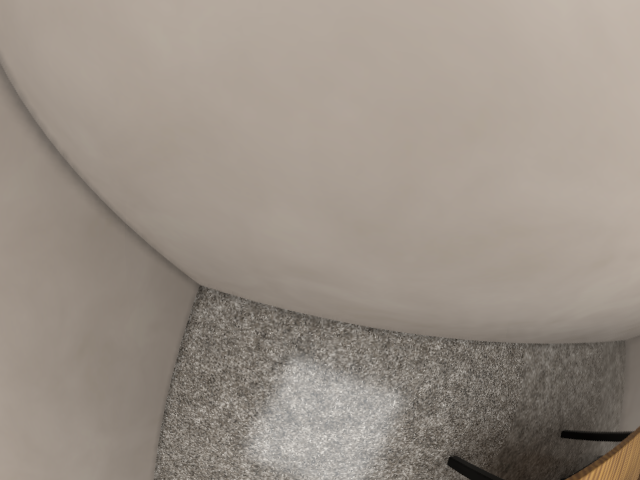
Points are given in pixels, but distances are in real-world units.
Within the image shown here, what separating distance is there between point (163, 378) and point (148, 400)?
0.16 m

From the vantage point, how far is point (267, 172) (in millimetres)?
316

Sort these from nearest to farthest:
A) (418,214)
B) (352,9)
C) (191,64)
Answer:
(352,9)
(191,64)
(418,214)

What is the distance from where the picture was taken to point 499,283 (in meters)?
0.45

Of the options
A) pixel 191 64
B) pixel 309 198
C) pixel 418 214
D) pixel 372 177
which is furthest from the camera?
pixel 309 198

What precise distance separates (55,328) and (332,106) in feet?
2.82

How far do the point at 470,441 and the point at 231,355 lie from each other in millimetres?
1431

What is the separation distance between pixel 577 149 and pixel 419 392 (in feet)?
4.23

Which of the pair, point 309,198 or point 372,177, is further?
point 309,198

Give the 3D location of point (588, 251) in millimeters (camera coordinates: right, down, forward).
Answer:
(493, 21, 261)

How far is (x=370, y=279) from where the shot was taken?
0.58m

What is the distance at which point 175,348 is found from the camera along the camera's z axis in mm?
1068

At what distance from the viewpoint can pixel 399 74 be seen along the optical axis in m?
0.16

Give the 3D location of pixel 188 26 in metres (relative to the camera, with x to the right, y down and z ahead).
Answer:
(-0.118, -0.191, 0.141)

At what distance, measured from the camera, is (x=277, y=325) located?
1202mm

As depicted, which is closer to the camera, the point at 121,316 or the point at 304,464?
the point at 121,316

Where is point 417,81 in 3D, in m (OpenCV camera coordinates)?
(0.080, -0.130, 0.164)

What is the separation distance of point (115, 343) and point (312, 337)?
0.91 metres

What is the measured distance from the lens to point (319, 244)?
47.4cm

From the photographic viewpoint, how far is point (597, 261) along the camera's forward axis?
0.27 meters

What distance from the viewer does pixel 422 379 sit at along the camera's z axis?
1.08 m

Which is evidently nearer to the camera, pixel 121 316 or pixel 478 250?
pixel 478 250

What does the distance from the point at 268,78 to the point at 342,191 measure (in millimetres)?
172
